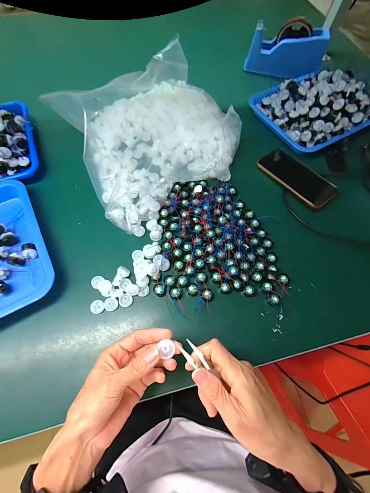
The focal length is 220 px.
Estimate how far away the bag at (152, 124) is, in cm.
45.6
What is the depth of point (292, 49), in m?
0.559
